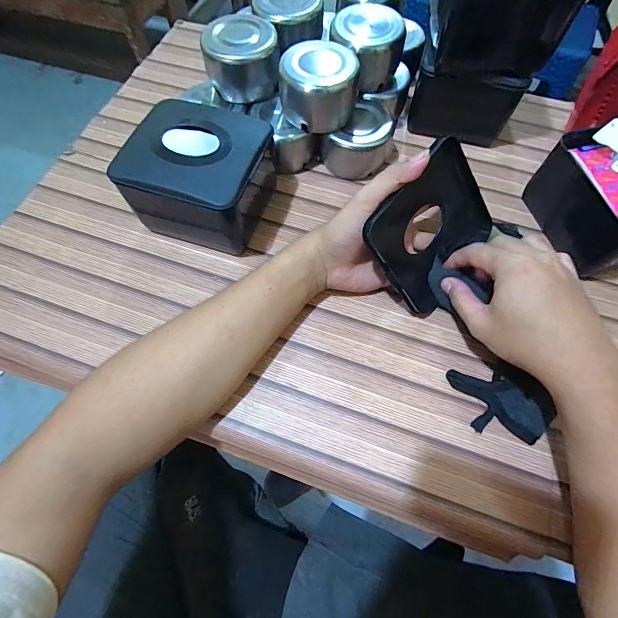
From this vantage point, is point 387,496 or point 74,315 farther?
point 74,315

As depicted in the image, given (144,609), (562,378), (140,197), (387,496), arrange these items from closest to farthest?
1. (562,378)
2. (387,496)
3. (140,197)
4. (144,609)

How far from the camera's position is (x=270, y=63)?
38.7 cm

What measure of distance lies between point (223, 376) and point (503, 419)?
243 mm

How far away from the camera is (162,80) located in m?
0.521

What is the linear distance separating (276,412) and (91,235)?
28.7 cm

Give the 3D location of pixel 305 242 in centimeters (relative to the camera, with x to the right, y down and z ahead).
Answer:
(-0.3, -6.1, 31.9)

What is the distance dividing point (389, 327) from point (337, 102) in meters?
0.240

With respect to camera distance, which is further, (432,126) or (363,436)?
(432,126)

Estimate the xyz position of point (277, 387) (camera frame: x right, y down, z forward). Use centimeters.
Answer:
(-2.9, 7.2, 32.1)

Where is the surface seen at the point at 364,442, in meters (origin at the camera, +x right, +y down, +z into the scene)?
(0.048, 0.116, 0.301)

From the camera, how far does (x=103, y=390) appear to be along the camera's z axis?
0.816 ft

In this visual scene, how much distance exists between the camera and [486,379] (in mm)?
319

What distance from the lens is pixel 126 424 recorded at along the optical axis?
245mm

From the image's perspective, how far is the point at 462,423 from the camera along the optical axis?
0.307m

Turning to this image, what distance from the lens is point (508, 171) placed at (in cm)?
42.7

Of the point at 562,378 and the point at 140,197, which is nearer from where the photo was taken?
the point at 562,378

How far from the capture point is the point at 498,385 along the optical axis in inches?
12.38

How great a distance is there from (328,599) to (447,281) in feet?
1.223

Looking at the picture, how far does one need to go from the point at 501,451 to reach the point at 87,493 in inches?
12.50

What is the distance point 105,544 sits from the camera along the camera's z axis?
39.8 centimetres

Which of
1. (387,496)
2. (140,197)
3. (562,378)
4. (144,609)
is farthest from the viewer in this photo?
(144,609)

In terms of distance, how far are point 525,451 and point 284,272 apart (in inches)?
10.18
